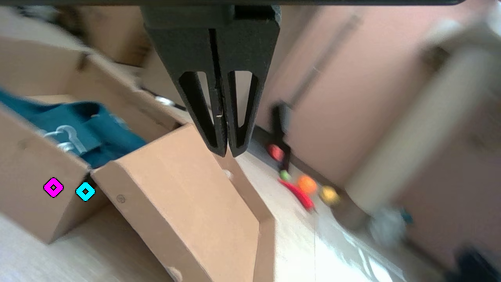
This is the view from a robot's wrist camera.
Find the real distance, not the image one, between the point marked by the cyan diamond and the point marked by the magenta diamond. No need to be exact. 33 mm
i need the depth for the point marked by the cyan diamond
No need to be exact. 299 mm
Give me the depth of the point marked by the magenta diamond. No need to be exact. 277 mm
